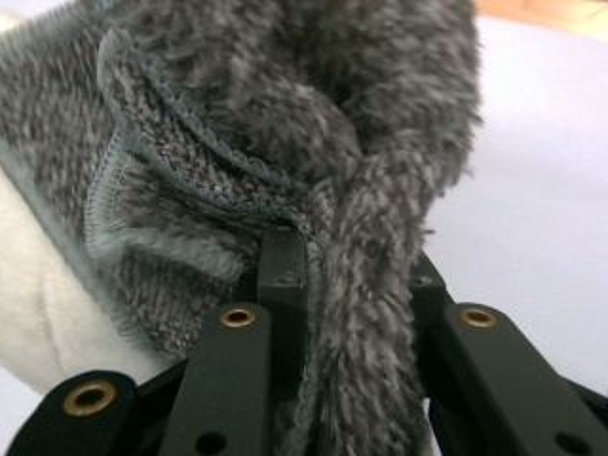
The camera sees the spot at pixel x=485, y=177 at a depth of 23.3cm.
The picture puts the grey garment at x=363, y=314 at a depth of 7.2cm.
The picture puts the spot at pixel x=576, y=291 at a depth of 19.8cm.
